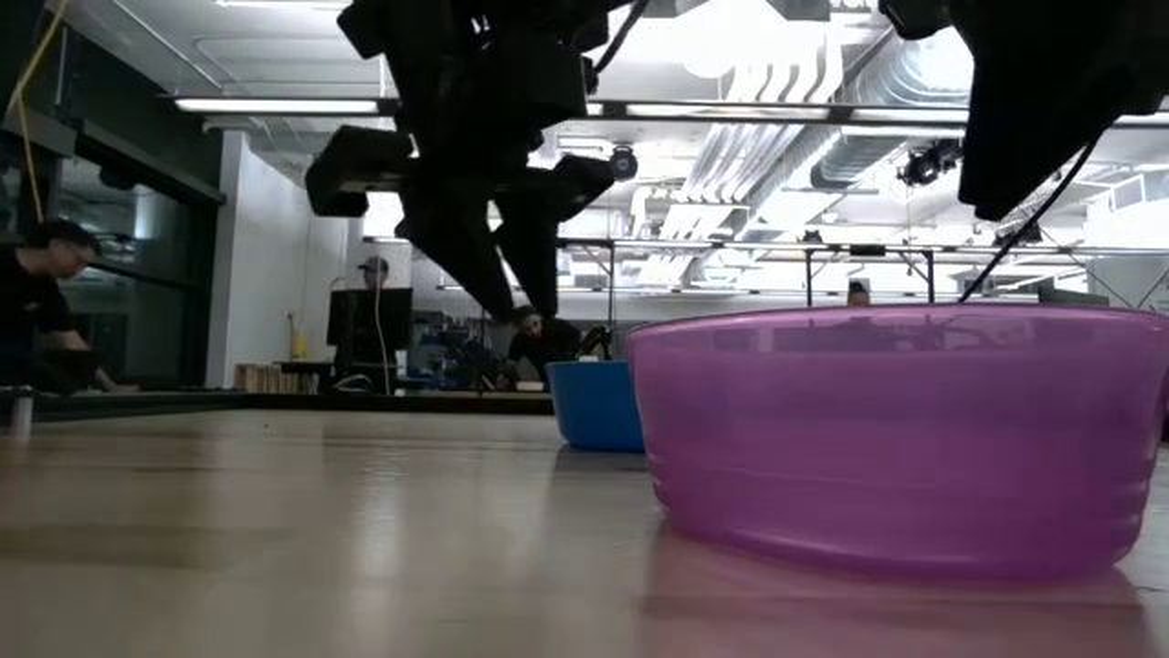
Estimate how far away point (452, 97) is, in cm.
30.8
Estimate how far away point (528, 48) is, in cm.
28.0
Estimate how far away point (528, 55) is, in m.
0.280
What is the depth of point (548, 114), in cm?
32.2
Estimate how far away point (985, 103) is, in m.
0.248
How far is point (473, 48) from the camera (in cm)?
34.1
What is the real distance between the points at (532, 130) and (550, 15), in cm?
6.9
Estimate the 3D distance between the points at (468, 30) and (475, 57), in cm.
6.0
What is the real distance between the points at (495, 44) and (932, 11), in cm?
21.8
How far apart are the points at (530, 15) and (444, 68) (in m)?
0.065
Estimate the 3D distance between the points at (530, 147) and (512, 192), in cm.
2.9
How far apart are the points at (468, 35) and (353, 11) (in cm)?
7.3
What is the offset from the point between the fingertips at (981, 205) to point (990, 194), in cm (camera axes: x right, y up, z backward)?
-0.7, 0.1, 1.6
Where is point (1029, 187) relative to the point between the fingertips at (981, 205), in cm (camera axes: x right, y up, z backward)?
2.2, 0.8, -0.1
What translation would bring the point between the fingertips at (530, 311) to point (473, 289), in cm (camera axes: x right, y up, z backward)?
-3.0, 1.2, 0.6
